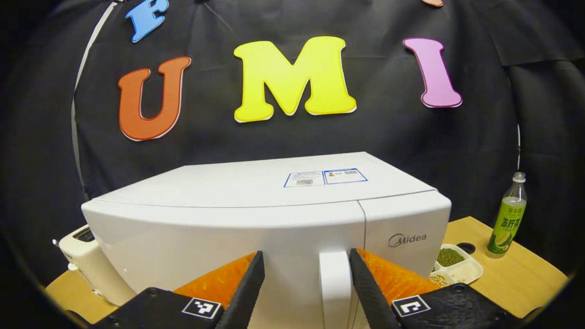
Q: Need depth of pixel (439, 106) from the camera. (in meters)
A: It's roughly 0.510 meters from the lens.
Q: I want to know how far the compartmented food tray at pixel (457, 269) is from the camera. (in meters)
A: About 0.247 meters.
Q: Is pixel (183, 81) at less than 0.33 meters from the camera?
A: no
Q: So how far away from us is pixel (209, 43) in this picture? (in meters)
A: I'd say 0.527 meters.
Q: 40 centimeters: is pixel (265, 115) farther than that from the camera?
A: yes
